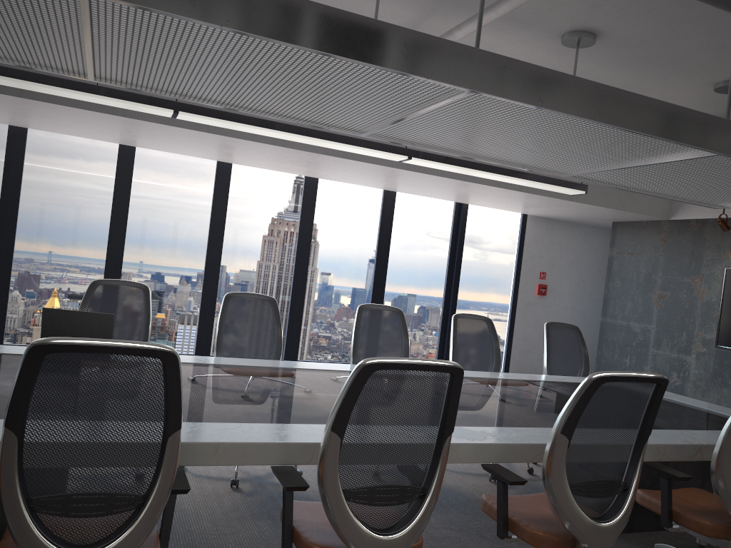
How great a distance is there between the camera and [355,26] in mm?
2639

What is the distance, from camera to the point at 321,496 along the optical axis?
84.0 inches

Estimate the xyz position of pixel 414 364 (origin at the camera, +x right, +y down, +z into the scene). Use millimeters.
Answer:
(156, 287, 2015)

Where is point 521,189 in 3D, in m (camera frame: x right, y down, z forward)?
(1.81, -0.98, 7.33)

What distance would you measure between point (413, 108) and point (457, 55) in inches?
22.2

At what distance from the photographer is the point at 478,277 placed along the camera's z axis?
9382mm

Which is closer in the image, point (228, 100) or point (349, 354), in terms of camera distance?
point (228, 100)

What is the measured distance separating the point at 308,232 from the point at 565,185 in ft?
11.4

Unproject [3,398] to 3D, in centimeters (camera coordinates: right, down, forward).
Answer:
(-145, 50, 254)

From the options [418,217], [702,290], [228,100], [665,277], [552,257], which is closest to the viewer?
[228,100]

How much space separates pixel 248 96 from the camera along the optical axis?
3.53 m

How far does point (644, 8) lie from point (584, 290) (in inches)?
255

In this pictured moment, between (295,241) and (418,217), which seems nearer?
(295,241)

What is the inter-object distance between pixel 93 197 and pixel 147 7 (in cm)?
561

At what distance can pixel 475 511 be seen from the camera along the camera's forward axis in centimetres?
399

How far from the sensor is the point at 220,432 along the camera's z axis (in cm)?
240

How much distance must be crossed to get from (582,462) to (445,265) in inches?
264

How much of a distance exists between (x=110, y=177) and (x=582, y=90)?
5.97 metres

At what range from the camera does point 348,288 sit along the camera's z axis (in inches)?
342

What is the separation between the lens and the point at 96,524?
6.15ft

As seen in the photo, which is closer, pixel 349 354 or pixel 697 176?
pixel 697 176

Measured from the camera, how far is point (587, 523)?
247 centimetres

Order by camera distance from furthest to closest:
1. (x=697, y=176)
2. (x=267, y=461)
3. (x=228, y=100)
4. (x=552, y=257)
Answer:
(x=552, y=257), (x=697, y=176), (x=228, y=100), (x=267, y=461)
